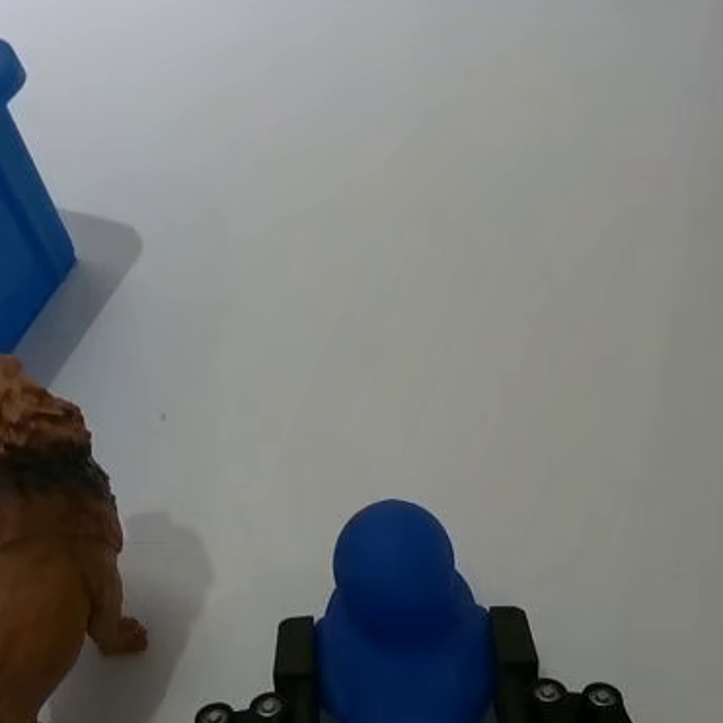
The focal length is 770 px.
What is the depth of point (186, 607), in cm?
19.5
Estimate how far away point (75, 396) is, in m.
0.237
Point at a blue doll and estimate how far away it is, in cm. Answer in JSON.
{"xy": [390, 560], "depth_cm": 15.0}
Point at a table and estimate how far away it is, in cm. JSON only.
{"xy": [698, 273], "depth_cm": 24.6}
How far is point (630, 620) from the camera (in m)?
0.184
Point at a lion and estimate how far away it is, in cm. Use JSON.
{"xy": [10, 622], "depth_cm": 14.2}
